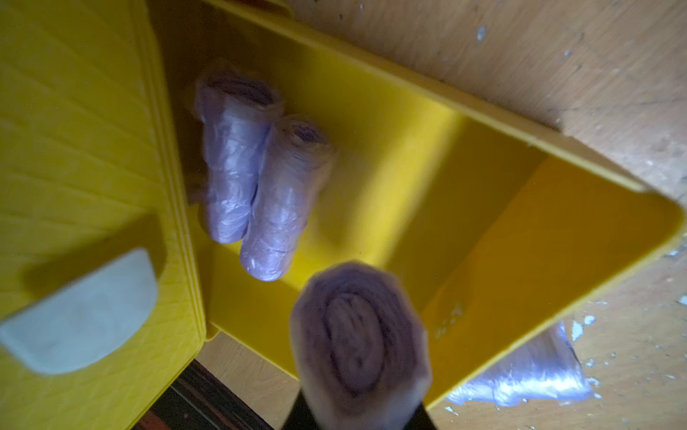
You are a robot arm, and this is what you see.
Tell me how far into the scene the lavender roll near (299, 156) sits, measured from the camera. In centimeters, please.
11.4 centimeters from the camera.

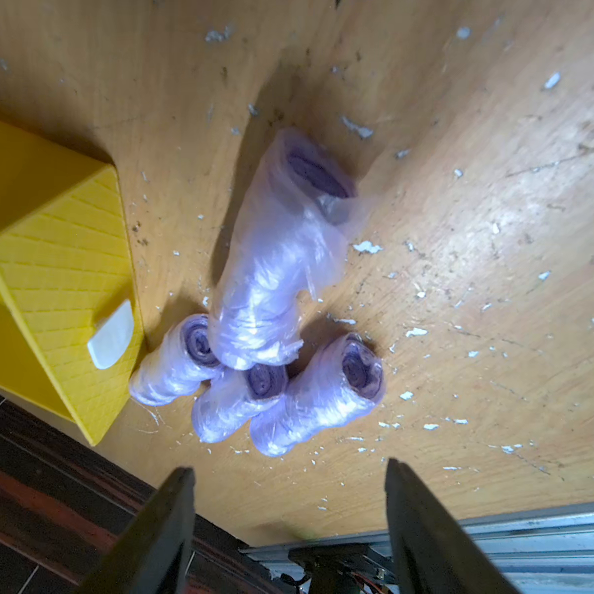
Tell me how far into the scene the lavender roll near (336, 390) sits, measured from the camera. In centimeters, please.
15.8 centimeters from the camera.

